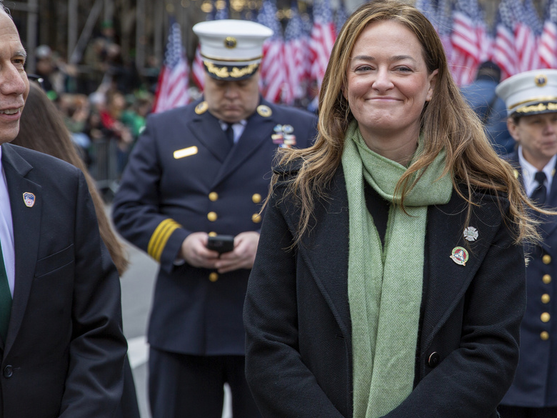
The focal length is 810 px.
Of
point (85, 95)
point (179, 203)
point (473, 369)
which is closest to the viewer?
point (473, 369)

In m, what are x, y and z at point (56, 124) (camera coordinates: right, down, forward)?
(-0.92, -0.35, 3.33)

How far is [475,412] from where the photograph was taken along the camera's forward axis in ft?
7.50

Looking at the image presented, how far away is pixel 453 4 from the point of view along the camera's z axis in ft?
54.6

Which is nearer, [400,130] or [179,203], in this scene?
[400,130]

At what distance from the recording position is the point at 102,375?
8.47 feet

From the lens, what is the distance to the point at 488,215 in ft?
7.94

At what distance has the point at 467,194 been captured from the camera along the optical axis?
2.46 m

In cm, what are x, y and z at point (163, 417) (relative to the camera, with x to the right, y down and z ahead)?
(-56, 103, 396)

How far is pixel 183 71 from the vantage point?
1497 cm

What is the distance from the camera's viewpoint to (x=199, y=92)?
69.4ft

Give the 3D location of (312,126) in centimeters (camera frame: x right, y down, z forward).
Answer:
(19, -45, 440)

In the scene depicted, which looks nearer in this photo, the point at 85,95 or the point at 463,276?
the point at 463,276

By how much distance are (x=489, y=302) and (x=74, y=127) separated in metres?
13.8

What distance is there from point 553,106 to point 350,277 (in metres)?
2.09

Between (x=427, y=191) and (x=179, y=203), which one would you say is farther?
(x=179, y=203)

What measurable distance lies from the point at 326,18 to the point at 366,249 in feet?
56.7

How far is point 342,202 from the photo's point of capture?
2450 mm

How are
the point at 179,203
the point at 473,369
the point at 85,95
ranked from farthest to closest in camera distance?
1. the point at 85,95
2. the point at 179,203
3. the point at 473,369

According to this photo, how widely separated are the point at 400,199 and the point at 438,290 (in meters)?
0.29

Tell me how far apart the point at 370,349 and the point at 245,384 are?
1765 millimetres

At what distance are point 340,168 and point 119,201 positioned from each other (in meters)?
2.11

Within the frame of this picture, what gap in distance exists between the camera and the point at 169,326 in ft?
13.4
